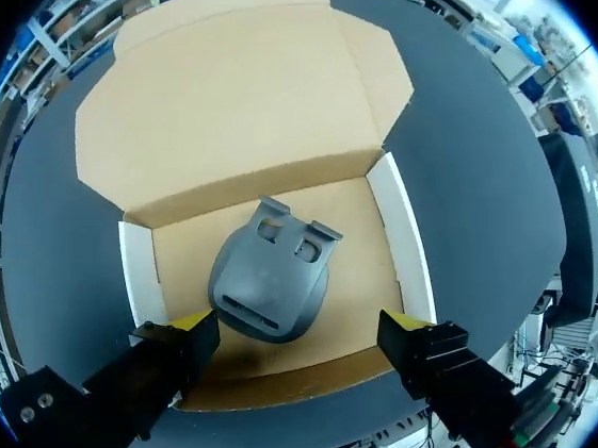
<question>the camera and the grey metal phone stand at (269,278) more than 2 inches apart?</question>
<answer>Yes.</answer>
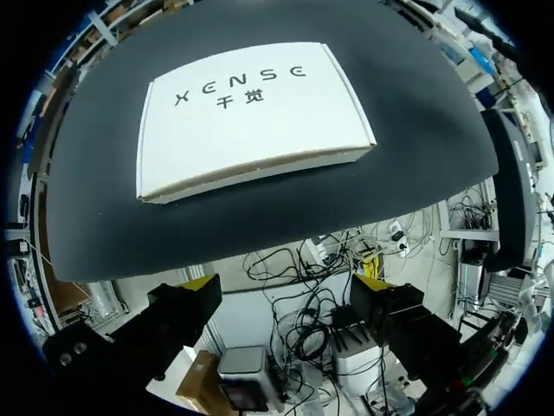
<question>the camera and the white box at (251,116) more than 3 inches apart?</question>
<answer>Yes.</answer>
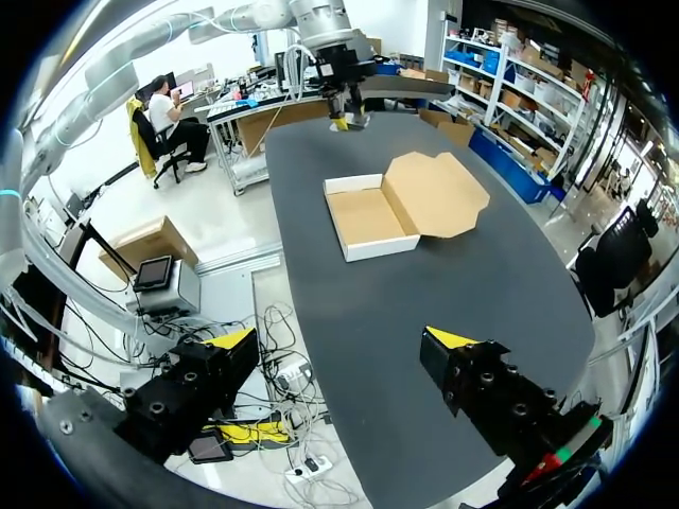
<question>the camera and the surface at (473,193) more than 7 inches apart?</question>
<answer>Yes.</answer>
